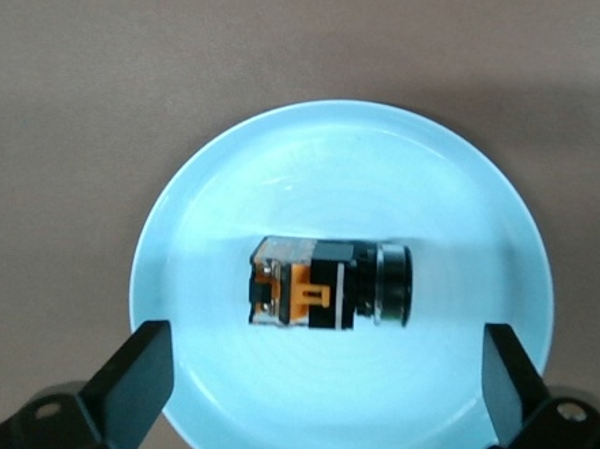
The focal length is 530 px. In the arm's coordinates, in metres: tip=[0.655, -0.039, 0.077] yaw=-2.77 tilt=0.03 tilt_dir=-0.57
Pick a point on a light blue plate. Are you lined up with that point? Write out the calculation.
Light blue plate: pixel (363, 399)
Going straight down, the gripper lands at: (337, 299)
Gap right in the picture ~ 0.010 m
Gap up in the picture ~ -0.061 m
Picture right, in the arm's axes = (cos(yaw), sin(yaw)) = (cos(-2.77), sin(-2.77)) = (-0.932, -0.363)
Picture up, in the arm's axes = (-sin(yaw), cos(yaw)) = (0.363, -0.932)
Move = gap right * picture right + gap up * picture up = 0.010 * (-0.932, -0.363) + (-0.061) * (0.363, -0.932) = (-0.031, 0.053) m
Goal = tip + move = (0.655, -0.039) + (-0.031, 0.053) = (0.624, 0.014) m
Length of the move = sqrt((-0.031)**2 + 0.053**2) = 0.061 m
Lined up (within 0.02 m)? 0.061 >= 0.02, so no
